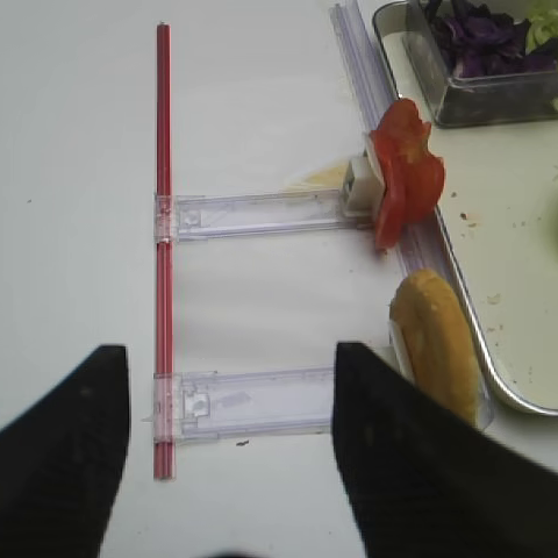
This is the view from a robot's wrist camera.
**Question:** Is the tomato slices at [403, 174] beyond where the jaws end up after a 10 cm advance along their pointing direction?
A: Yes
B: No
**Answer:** A: Yes

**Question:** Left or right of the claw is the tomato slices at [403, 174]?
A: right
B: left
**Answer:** A: right

